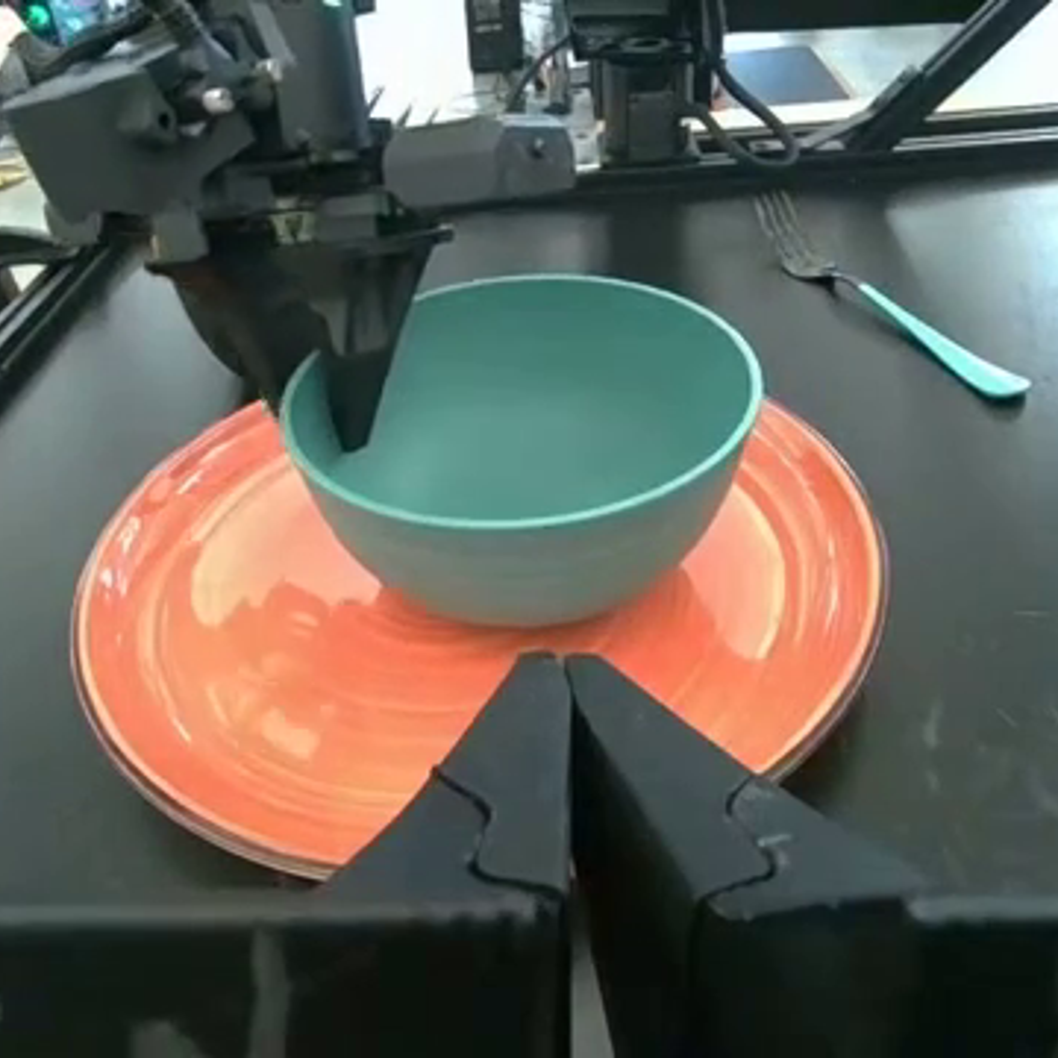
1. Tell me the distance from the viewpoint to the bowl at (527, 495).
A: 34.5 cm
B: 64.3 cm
A: 34.5 cm
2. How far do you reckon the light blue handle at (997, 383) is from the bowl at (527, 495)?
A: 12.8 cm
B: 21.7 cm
B: 21.7 cm
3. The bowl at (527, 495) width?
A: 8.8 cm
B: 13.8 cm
B: 13.8 cm
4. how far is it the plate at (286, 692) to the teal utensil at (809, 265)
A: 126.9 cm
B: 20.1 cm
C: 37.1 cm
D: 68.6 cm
C: 37.1 cm
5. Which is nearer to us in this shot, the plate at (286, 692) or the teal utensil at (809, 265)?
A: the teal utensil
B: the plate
B: the plate
